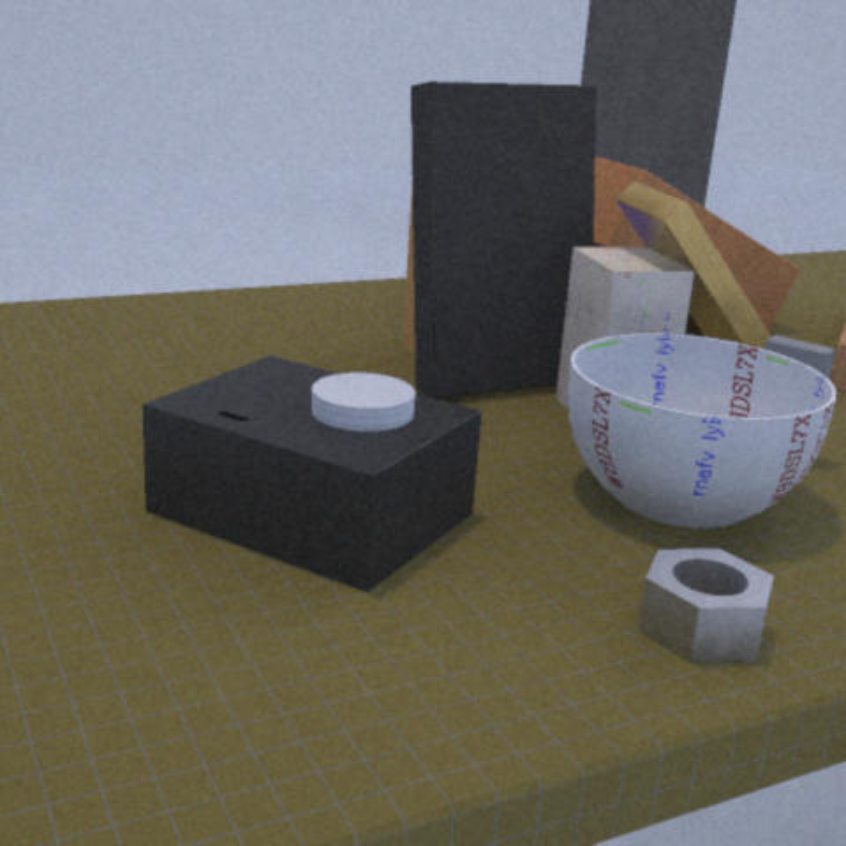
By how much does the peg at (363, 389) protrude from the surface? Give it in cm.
1
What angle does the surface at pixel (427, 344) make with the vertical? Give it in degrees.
0
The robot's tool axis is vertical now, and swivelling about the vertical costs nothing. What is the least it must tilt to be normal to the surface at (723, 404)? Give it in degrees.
72
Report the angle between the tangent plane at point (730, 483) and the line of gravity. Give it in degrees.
17
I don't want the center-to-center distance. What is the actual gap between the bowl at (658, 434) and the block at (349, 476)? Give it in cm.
4
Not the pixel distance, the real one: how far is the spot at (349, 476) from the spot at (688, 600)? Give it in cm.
12
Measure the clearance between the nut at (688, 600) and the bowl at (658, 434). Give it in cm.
4
